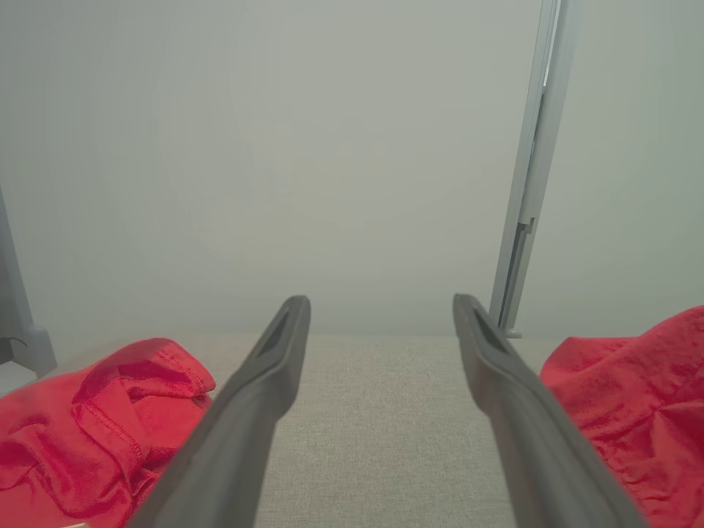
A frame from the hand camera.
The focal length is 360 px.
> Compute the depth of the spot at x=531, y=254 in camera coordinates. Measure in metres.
approximately 0.75 m
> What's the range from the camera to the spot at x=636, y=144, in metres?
approximately 0.67 m
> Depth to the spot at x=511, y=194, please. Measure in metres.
approximately 0.71 m
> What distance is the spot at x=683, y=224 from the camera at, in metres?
approximately 0.71 m
